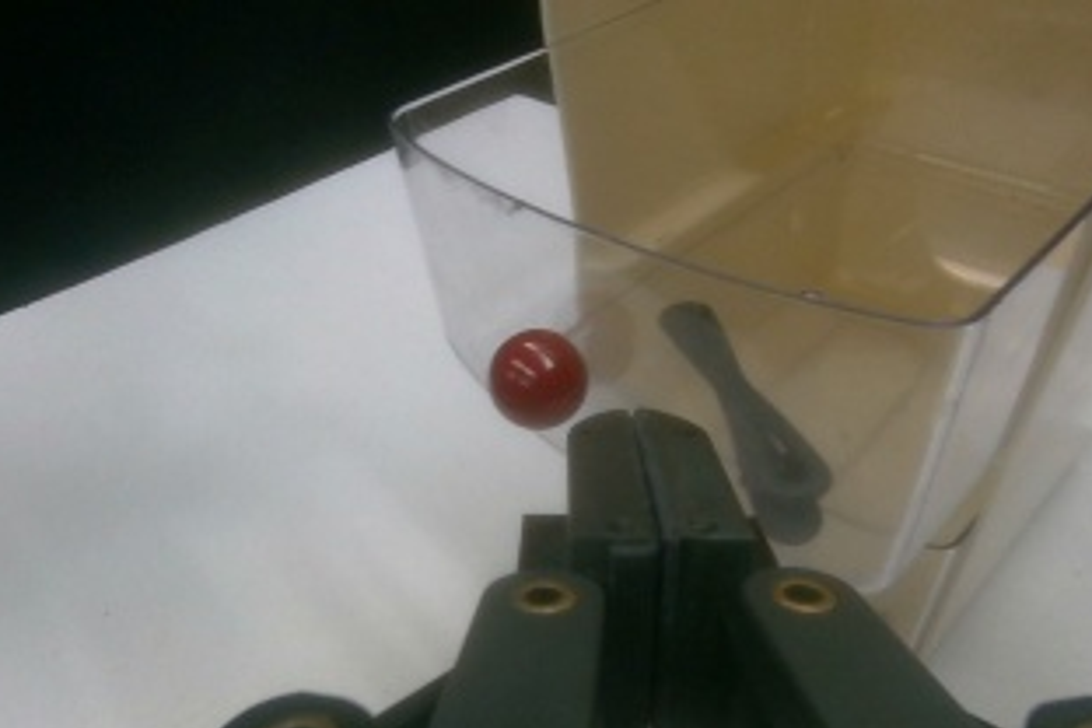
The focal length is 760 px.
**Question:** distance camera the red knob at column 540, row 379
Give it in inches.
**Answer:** 4.9

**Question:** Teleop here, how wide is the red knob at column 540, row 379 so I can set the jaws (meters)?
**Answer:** 0.016

